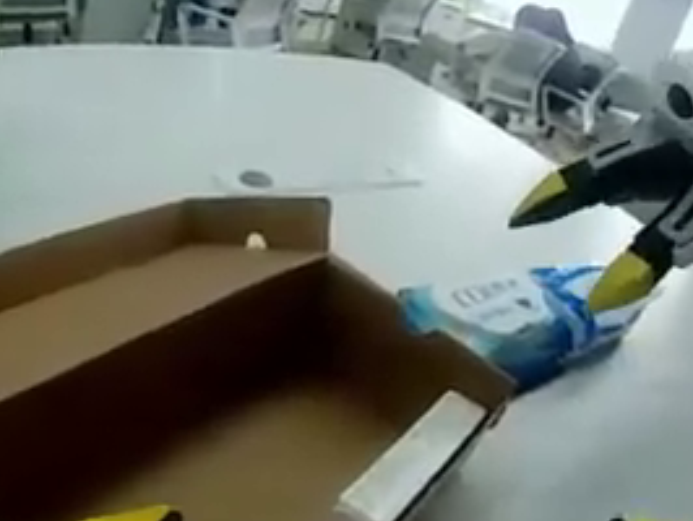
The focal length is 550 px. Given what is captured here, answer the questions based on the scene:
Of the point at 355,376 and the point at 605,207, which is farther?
the point at 605,207

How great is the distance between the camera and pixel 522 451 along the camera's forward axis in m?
0.386

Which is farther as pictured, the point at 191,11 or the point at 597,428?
the point at 191,11

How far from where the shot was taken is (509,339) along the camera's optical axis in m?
0.399

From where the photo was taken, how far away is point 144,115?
2.307ft

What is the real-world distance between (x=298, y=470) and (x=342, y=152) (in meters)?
0.535

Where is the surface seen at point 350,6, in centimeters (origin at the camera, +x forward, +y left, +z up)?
(399.8, -0.7, 198.6)

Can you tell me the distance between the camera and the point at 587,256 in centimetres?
72.6

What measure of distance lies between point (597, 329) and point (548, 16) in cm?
370.3

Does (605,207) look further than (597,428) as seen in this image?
Yes

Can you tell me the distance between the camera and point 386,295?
0.351m

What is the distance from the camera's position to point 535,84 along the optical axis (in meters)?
3.318

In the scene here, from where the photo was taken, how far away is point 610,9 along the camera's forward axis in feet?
15.163

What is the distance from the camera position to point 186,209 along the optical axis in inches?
18.07

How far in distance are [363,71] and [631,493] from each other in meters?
1.080

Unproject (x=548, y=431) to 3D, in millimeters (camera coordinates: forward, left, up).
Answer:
(411, -163, -138)

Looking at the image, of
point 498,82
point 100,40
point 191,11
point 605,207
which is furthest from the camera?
point 498,82

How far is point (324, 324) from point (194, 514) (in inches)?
6.39

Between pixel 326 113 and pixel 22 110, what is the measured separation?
48.6 cm

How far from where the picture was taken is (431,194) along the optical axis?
0.737m

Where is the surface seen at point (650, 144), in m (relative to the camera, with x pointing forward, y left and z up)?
(0.321, -0.199, 0.080)

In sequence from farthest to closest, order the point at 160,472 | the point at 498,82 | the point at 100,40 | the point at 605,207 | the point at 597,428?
the point at 498,82
the point at 100,40
the point at 605,207
the point at 597,428
the point at 160,472

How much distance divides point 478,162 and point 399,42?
132.07 inches
